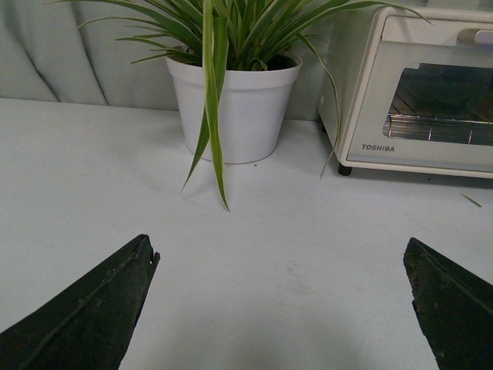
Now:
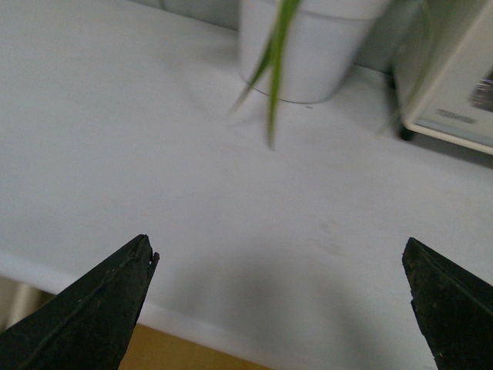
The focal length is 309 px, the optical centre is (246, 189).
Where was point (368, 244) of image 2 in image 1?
[332, 277]
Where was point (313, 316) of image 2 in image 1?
[296, 358]
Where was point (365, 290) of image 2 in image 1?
[339, 321]
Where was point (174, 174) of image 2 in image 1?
hidden
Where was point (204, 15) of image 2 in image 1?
[146, 104]
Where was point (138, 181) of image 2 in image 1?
hidden
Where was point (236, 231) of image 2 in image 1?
[208, 295]
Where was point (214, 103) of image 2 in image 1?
[168, 180]
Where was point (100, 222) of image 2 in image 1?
hidden
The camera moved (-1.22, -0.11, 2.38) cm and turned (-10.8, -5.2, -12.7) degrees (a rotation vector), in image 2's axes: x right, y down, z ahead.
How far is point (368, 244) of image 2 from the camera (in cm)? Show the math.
Same point in image 1: (332, 277)
Lens distortion: small
Corrected for the turn = (332, 277) rotated by (10.8, 5.2, 12.7) degrees = (344, 238)
Parallax in x = 344 - 368 = -24 px
Pixels from centre = 344 - 246 = 98 px
Depth = (focal length * move right - pixels from centre * move ahead) / parallax = (309 * (-1.22) - 98 * 2.38) / (-24) = (-376.98 - 233.24) / (-24) = -610.22 / (-24) = 25.4 cm
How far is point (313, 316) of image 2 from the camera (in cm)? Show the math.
Same point in image 1: (296, 358)
Lens distortion: small
Corrected for the turn = (296, 358) rotated by (10.8, 5.2, 12.7) degrees = (290, 300)
Parallax in x = 290 - 313 = -23 px
Pixels from centre = 290 - 246 = 44 px
Depth = (focal length * move right - pixels from centre * move ahead) / parallax = (309 * (-1.22) - 44 * 2.38) / (-23) = (-376.98 - 104.72) / (-23) = -481.7 / (-23) = 20.9 cm
